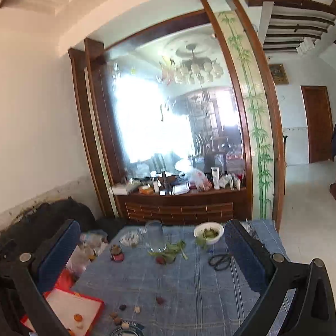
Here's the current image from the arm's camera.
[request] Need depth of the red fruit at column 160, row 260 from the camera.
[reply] That's 27.1 inches.
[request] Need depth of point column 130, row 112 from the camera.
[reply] That's 61.1 inches.
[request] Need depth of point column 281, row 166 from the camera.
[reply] That's 40.3 inches.
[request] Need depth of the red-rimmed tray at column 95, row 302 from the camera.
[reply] That's 18.2 inches.
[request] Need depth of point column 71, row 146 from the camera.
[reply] That's 66.6 inches.
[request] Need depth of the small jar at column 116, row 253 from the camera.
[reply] That's 28.4 inches.
